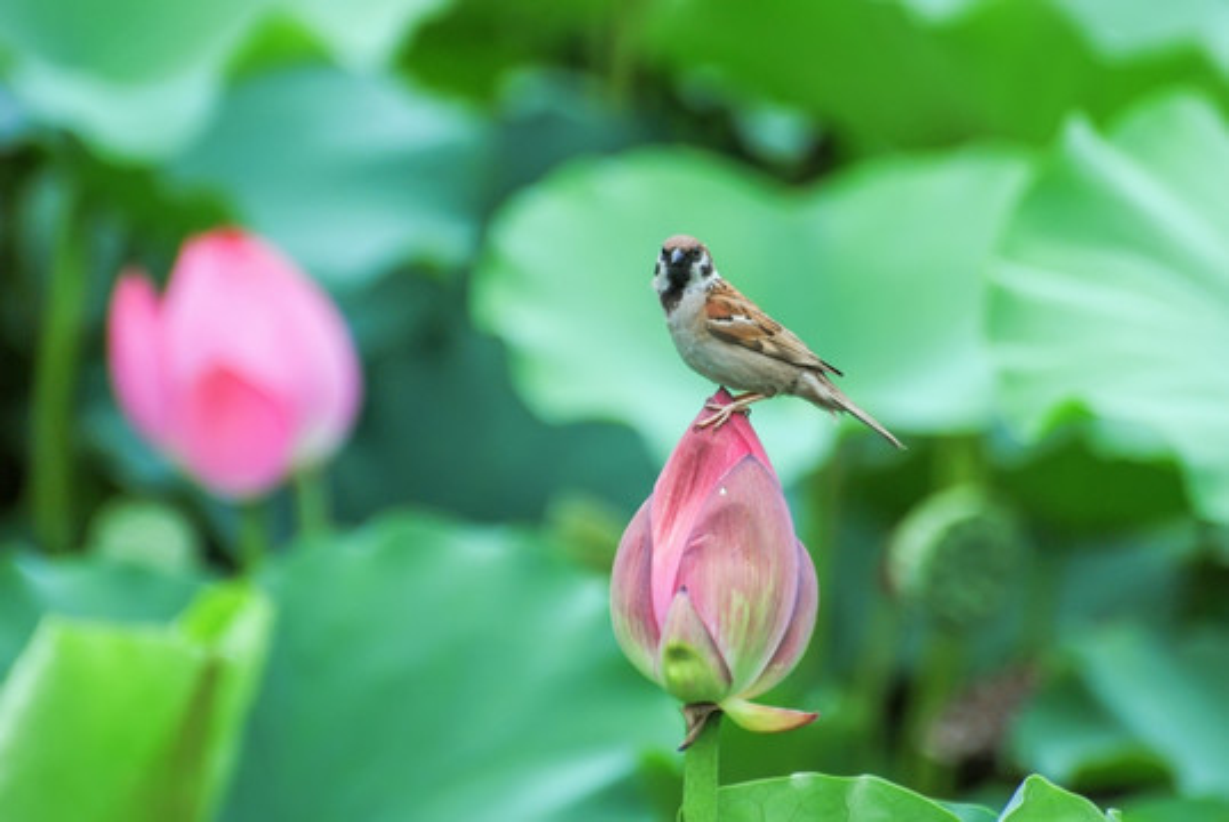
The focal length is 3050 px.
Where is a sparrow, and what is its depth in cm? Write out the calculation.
Pixel: (741, 339)
Endpoints: (656, 268), (903, 446)
Size in the image = √((903 − 656)² + (446 − 268)²) = 304 px
Physical size ≈ 12.9 cm
Distance from the camera = focal length × physical size / size in the image = 3050 × 12.9 / 304 = 129.4 cm
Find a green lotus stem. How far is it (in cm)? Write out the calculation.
Pixel: (58, 389)
Endpoints: (49, 549), (71, 202)
Size in the image = √((71 − 49)² + (549 − 202)²) = 348 px
Physical size ≈ 28.6 cm
Distance from the camera = focal length × physical size / size in the image = 3050 × 28.6 / 348 = 250.7 cm
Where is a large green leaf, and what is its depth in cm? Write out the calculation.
Pixel: (782, 261)
Endpoints: (476, 293), (978, 284)
Size in the image = √((978 − 476)² + (293 − 284)²) = 502 px
Physical size ≈ 41.9 cm
Distance from the camera = focal length × physical size / size in the image = 3050 × 41.9 / 502 = 254.6 cm
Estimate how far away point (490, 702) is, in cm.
201.2
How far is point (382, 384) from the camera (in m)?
2.72
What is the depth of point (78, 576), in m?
2.08
